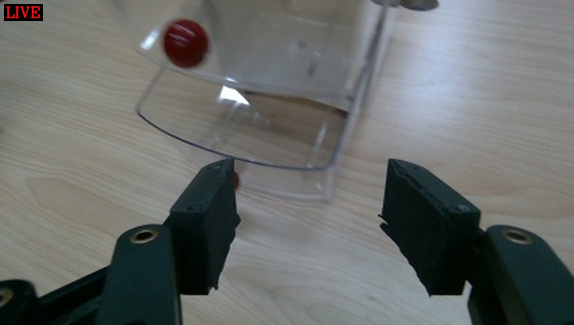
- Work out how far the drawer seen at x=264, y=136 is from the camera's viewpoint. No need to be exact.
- About 24 cm
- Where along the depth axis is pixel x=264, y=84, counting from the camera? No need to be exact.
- About 28 cm
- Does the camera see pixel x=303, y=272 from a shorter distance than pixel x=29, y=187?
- Yes
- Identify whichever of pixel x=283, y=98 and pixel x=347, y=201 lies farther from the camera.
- Pixel x=283, y=98
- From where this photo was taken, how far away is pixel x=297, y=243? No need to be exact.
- About 18 cm
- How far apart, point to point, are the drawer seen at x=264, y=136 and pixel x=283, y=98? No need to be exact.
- About 5 cm
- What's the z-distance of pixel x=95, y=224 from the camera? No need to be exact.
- About 20 cm
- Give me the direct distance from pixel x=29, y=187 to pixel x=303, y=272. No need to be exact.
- About 21 cm
